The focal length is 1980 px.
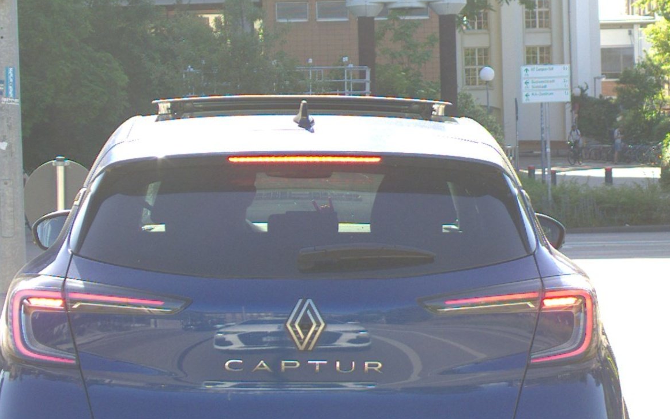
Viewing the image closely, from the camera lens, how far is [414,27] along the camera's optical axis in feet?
220

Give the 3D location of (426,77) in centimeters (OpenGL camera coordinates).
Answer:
(314, 449, -6740)

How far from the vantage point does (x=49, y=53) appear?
6326 centimetres

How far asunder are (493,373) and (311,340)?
1.63ft

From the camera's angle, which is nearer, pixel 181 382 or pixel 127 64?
pixel 181 382

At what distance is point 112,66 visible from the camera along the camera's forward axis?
5420 centimetres

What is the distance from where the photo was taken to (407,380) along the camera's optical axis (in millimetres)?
4877

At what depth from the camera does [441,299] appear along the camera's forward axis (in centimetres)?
494

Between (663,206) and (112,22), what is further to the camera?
(112,22)

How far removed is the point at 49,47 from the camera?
6263 centimetres

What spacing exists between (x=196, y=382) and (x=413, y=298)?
22.8 inches

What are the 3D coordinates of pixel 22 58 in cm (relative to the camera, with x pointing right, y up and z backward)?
(-841, 404, -5333)

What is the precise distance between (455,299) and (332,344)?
0.34 meters

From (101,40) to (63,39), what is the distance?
2.16m

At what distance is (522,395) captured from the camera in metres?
4.93

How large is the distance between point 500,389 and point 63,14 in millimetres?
48478

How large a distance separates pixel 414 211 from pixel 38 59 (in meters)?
57.4

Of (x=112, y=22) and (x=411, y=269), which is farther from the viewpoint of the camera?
(x=112, y=22)

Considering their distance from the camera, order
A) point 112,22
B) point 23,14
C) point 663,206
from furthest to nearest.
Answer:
point 112,22 > point 23,14 > point 663,206

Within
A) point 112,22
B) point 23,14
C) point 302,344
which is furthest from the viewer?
point 112,22

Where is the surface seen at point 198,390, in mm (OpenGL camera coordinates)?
(-338, -444, -4909)

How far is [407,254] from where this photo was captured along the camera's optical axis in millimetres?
4905

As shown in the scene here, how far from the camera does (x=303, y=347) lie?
4.88 metres
